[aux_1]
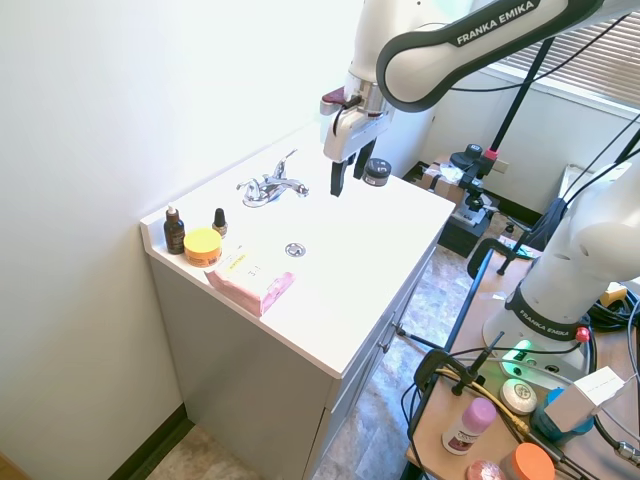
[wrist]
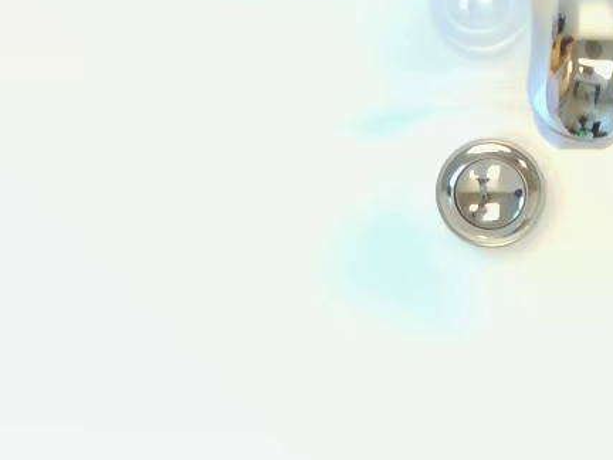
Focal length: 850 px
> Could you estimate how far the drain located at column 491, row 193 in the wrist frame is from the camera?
Roughly 483 mm.
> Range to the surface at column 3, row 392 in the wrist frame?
Roughly 510 mm.
